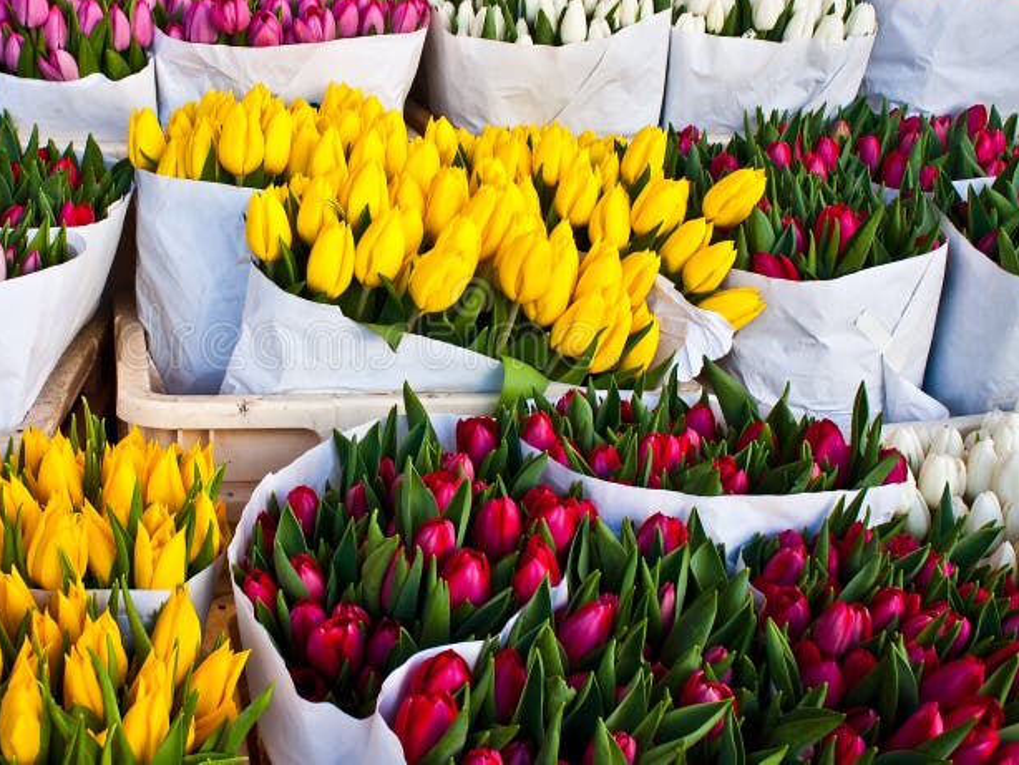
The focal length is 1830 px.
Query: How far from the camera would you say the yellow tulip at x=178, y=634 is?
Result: 0.98 m.
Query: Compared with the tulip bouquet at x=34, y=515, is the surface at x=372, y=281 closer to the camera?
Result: Nope.
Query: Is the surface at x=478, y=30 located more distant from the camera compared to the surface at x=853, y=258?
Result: Yep.
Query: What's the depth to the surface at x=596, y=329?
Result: 1.31 m.
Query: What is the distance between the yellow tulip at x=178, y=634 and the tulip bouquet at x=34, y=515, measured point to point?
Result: 0.13 m.
